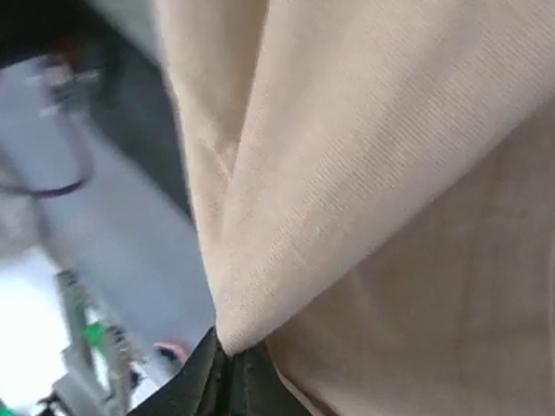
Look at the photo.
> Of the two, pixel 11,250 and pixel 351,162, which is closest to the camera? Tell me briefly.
The nearer one is pixel 351,162.
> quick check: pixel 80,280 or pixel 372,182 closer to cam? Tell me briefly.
That's pixel 372,182.
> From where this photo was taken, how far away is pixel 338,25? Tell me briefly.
It's roughly 137 mm from the lens.
